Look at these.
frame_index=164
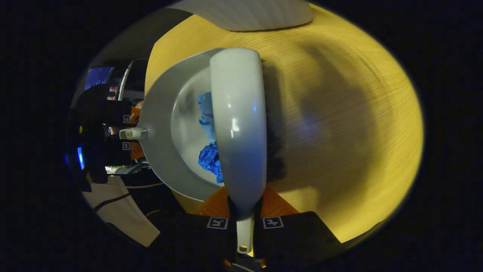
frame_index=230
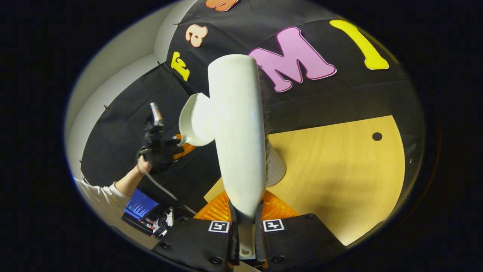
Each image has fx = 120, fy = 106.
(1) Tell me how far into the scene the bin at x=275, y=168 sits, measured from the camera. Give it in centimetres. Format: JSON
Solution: {"estimate_cm": 44.1}
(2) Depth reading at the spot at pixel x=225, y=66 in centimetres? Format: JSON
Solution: {"estimate_cm": 7.0}
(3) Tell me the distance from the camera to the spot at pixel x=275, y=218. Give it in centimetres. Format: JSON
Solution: {"estimate_cm": 7.4}
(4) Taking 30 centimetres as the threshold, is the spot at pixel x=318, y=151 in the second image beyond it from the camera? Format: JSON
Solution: {"estimate": true}
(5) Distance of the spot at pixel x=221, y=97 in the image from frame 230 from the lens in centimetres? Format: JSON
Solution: {"estimate_cm": 7.6}
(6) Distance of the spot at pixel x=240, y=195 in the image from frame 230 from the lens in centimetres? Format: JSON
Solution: {"estimate_cm": 9.1}
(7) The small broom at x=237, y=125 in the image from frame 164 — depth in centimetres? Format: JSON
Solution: {"estimate_cm": 7.8}
